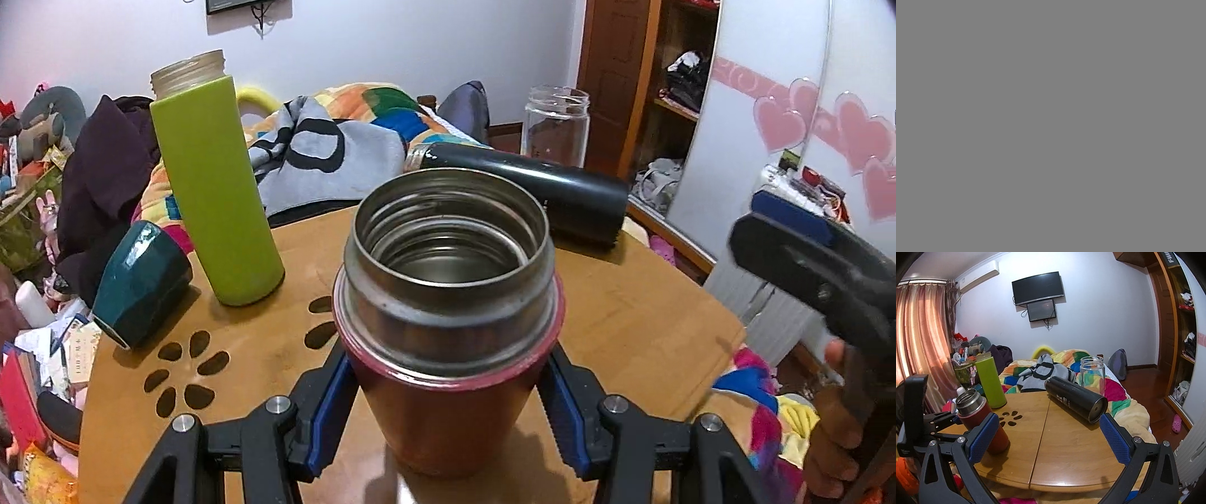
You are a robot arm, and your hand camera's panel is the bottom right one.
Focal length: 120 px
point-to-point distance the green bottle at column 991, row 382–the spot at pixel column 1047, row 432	0.22 m
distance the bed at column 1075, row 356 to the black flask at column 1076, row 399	0.76 m
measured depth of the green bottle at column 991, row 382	0.34 m
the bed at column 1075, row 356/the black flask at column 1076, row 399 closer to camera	the black flask
